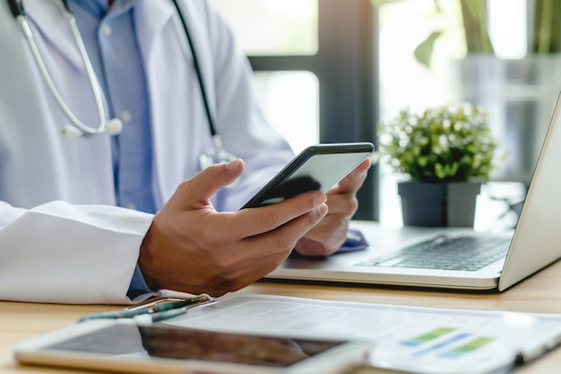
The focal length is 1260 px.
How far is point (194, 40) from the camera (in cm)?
177.6
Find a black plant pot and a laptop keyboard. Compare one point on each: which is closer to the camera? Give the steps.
Black plant pot: pixel (438, 204), depth ~ 167.8 cm
Laptop keyboard: pixel (445, 254), depth ~ 137.1 cm
Comparison: 137.1 < 167.8
Answer: laptop keyboard
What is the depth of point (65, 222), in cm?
121.1
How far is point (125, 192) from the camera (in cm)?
166.4
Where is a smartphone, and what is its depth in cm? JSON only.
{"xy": [312, 171], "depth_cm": 113.0}
